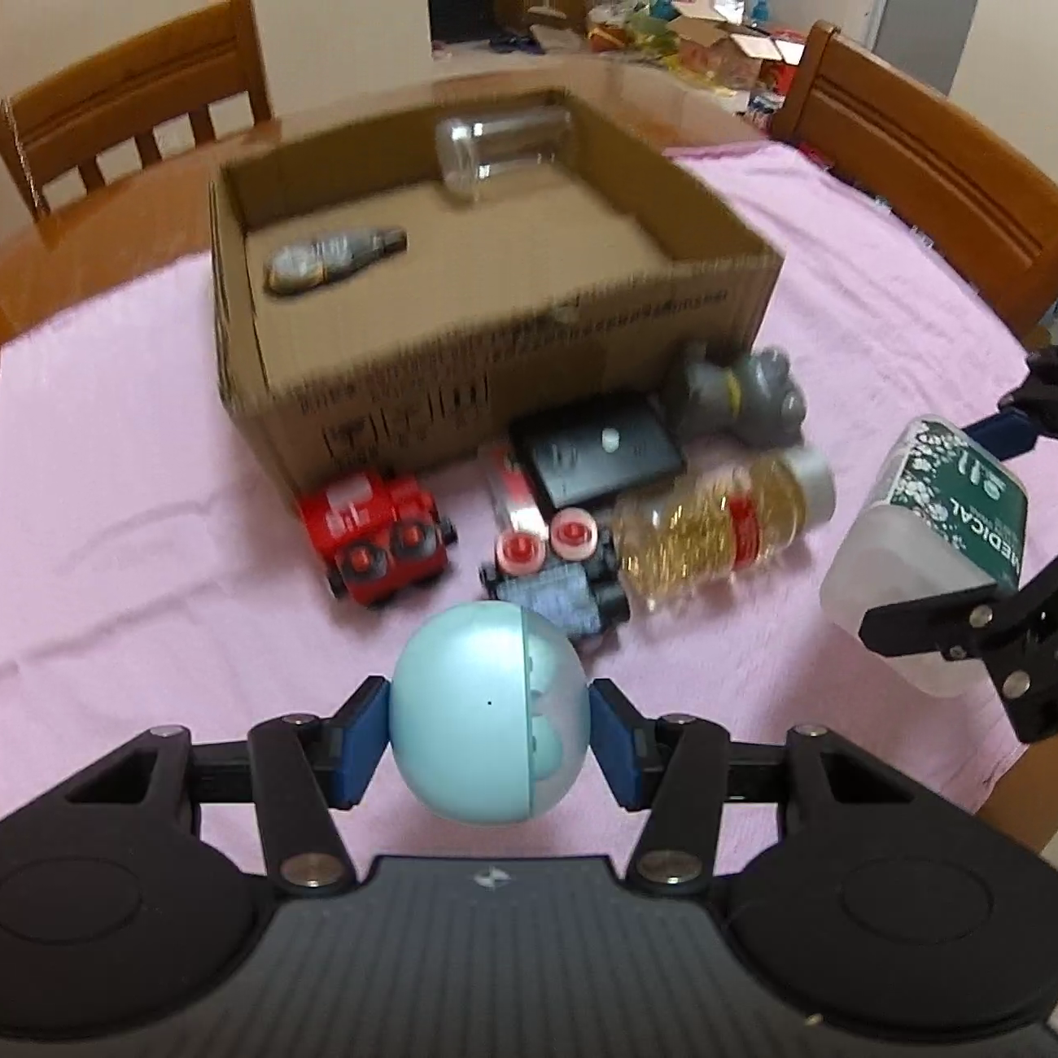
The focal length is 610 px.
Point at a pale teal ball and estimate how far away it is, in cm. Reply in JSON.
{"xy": [491, 688], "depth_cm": 13.5}
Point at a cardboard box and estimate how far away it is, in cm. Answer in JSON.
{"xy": [522, 339], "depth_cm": 22.1}
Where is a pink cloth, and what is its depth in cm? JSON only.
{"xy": [147, 582], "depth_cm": 24.7}
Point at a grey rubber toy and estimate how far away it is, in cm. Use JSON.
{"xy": [753, 398], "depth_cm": 25.0}
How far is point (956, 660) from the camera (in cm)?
12.6
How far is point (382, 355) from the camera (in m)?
0.20
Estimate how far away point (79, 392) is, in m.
0.30
